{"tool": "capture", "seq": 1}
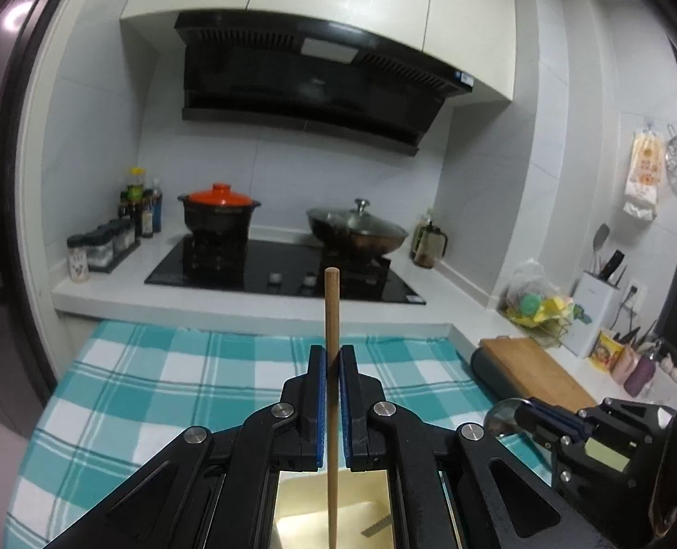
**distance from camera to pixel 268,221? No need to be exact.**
107 centimeters

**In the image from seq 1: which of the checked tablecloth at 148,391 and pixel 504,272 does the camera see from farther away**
Pixel 504,272

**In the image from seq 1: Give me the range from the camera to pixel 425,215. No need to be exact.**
119 centimeters

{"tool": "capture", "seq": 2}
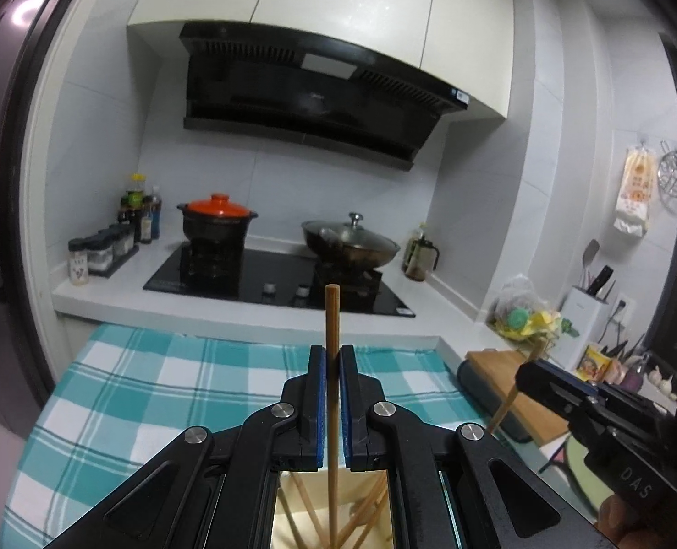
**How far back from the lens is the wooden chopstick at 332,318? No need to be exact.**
14 centimeters

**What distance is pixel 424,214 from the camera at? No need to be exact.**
124 centimeters

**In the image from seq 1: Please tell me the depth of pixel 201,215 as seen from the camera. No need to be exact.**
68 centimeters

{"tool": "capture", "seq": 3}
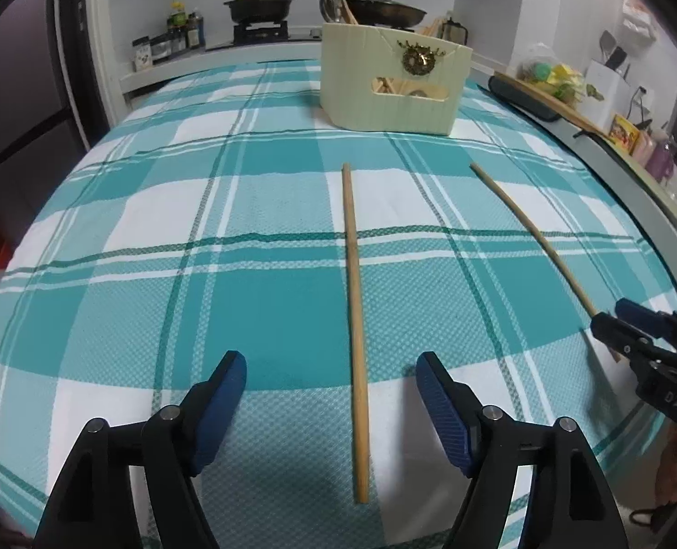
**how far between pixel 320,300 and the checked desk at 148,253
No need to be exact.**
12 centimeters

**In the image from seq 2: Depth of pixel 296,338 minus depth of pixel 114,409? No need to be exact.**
31 centimeters

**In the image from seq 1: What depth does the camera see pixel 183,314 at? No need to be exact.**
52 centimeters

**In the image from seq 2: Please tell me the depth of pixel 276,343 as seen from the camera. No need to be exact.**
61 centimeters

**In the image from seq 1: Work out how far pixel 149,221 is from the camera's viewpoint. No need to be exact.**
82 centimeters

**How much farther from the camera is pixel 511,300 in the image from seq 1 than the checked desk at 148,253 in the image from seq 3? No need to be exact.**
63 centimeters

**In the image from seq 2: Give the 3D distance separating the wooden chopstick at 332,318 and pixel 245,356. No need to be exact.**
48 centimeters

